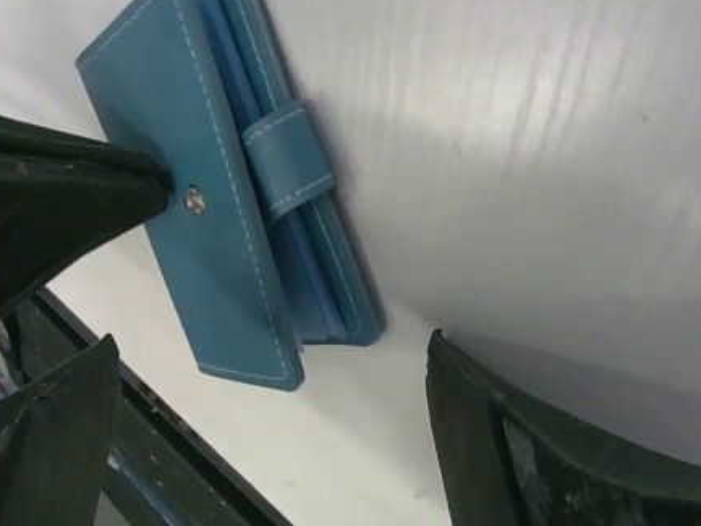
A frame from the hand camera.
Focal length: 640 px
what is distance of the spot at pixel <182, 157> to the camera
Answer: I'd say 0.164 meters.
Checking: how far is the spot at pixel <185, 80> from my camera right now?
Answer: Around 0.151 meters.
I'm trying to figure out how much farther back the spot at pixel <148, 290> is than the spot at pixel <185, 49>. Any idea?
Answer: About 0.107 meters further away.
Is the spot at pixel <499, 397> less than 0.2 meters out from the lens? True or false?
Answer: True.
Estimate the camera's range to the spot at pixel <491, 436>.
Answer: Roughly 0.102 meters.
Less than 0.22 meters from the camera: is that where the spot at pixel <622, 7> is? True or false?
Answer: True.
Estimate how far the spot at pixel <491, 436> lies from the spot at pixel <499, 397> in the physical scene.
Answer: roughly 0.008 meters
